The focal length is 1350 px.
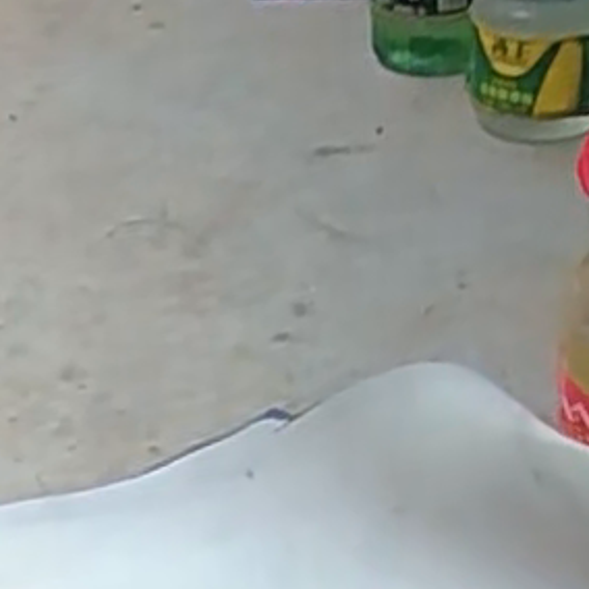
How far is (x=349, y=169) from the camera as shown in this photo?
1.608 metres

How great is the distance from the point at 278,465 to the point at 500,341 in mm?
345

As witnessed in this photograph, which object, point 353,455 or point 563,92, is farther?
point 563,92

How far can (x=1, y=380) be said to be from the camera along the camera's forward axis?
4.184ft

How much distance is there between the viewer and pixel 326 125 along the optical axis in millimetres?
1643

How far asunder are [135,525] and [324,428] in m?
0.170

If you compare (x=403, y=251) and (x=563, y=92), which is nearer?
(x=403, y=251)

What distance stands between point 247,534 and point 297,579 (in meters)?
0.065

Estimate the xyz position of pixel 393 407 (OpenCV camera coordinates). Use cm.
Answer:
(7.6, 8.7, 103.9)

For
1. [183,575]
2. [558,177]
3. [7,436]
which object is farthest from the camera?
[558,177]

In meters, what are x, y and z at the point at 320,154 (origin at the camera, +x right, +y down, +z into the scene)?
(0.030, -0.165, 1.610)

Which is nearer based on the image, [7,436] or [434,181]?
[7,436]

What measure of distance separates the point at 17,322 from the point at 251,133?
410 millimetres

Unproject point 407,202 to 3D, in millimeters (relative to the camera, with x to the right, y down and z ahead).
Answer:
(128, -104, 1538)

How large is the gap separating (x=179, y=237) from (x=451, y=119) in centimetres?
43.3

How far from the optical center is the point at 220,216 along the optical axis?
145.6 cm

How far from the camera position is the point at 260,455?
1091mm

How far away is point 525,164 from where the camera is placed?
1.575 m

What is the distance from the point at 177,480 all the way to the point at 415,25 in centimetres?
89.5

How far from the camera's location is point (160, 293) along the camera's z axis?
1.369 m

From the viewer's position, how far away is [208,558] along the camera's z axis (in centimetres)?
102.8

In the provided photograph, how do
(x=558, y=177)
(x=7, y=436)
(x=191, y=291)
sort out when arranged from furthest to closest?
(x=558, y=177) → (x=191, y=291) → (x=7, y=436)

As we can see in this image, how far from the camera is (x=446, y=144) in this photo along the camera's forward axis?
1.640m
